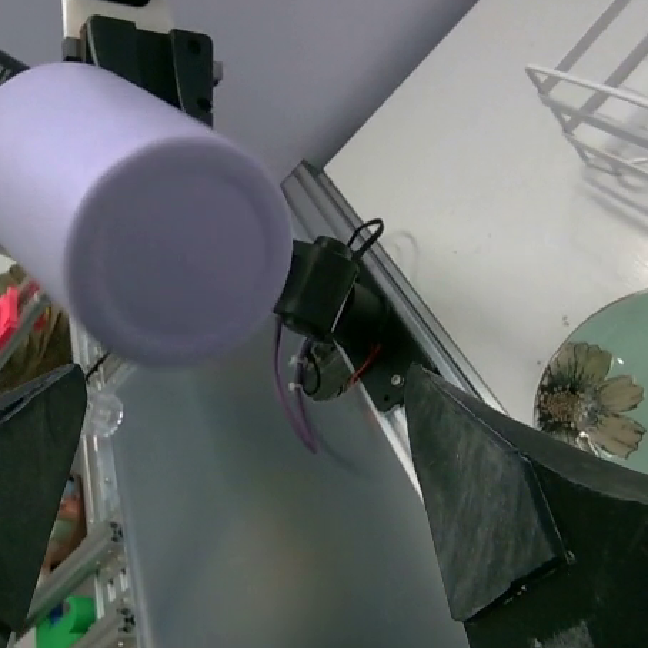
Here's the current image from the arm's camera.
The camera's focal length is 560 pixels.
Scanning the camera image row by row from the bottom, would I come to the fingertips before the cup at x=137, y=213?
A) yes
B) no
A
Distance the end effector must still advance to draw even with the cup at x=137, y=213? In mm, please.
18 mm.
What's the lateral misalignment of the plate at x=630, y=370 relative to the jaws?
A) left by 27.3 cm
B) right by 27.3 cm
B
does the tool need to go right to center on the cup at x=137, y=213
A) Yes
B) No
B
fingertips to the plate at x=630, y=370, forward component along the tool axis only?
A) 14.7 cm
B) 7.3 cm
A
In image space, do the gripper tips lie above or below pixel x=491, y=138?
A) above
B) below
B
